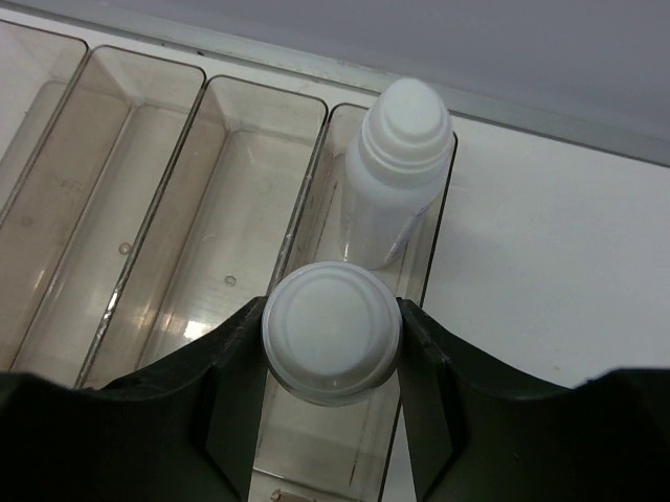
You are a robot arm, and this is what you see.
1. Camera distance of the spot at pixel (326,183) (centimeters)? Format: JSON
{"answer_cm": 29.9}
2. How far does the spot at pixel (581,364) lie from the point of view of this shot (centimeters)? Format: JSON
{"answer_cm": 26.6}
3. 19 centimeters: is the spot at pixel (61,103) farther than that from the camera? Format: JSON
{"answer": true}
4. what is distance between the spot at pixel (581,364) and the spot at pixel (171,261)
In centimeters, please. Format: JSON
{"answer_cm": 28.0}
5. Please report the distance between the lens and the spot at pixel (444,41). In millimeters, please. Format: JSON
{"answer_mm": 309}
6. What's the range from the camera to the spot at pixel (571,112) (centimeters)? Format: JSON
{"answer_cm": 33.6}
